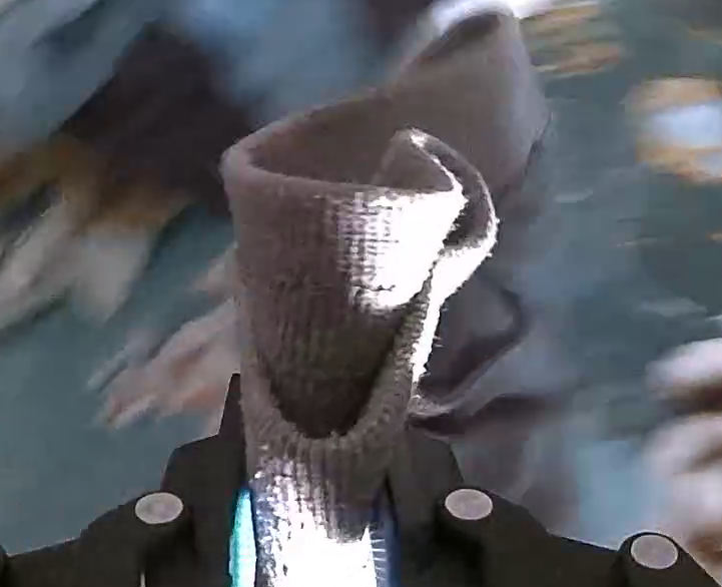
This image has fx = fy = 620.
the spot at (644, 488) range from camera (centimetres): 26.2
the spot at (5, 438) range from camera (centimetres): 50.6
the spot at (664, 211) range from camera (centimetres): 30.5
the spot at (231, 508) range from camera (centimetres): 9.0
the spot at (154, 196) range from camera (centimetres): 45.9
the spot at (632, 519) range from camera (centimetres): 26.0
